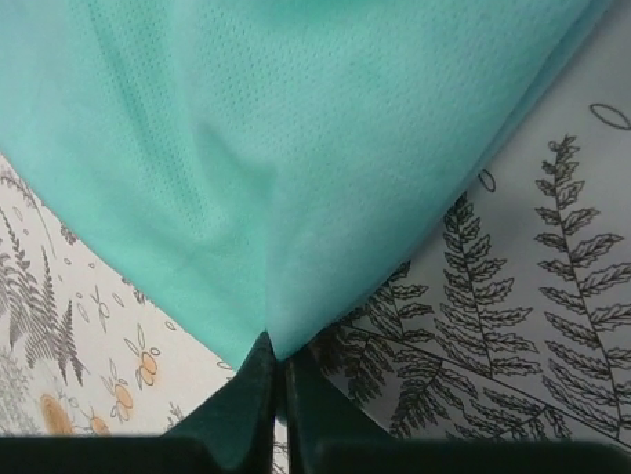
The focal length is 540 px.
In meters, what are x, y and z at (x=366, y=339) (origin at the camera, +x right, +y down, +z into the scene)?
(0.013, 0.025, 0.134)

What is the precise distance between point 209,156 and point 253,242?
0.079 ft

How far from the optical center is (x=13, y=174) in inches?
9.48

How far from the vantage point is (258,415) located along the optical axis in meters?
0.086

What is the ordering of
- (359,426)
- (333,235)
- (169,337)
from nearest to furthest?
(359,426) → (333,235) → (169,337)

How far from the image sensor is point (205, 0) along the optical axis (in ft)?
0.393

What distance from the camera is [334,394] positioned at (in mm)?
97

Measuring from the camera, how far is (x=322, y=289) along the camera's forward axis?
0.398ft

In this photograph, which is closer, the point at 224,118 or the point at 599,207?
the point at 599,207

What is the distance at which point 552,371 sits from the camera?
0.106 meters

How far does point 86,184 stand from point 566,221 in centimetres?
14.2

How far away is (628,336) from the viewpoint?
0.096 meters

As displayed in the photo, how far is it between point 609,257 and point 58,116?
163 millimetres

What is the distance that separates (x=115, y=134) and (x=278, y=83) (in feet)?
0.214

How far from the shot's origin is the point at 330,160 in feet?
0.369

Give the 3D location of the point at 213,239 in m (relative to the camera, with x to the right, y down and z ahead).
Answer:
(-0.027, 0.001, 0.145)

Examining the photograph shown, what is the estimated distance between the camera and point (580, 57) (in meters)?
0.090

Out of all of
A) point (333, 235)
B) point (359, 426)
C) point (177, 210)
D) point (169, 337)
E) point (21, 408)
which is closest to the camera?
point (359, 426)

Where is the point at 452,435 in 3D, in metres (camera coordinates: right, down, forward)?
(0.032, 0.046, 0.125)

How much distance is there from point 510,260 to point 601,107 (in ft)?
0.102

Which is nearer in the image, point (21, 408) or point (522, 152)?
point (522, 152)

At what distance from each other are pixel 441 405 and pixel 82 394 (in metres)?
0.204

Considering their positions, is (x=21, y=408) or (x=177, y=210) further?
(x=21, y=408)
